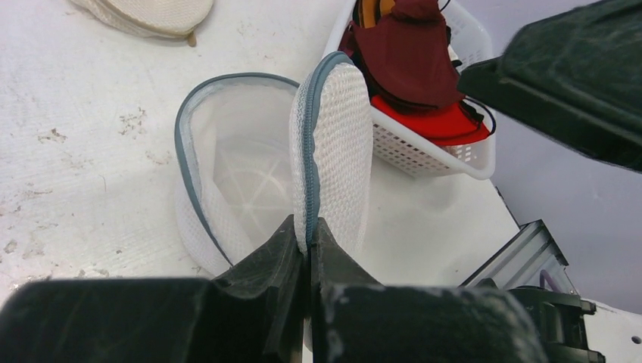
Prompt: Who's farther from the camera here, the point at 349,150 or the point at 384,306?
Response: The point at 349,150.

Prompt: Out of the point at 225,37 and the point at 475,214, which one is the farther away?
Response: The point at 475,214.

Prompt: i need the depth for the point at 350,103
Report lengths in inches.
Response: ~6.1 inches.

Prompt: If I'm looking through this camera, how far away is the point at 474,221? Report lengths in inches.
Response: ~21.0 inches.

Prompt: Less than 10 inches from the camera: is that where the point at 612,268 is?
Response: No.

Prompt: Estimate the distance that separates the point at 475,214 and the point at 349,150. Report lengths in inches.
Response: ~18.2 inches.

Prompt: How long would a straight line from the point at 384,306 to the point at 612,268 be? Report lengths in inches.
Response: ~28.3 inches.

